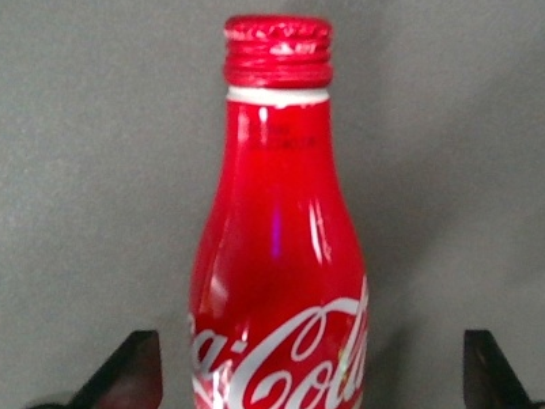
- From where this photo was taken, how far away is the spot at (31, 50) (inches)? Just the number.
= 6.3
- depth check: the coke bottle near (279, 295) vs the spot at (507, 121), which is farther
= spot at (507, 121)
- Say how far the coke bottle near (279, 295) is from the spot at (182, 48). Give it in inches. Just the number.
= 3.2
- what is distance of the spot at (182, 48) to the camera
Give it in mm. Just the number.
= 158
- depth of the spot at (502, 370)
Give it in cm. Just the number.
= 11.2
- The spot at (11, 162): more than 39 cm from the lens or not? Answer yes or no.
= no
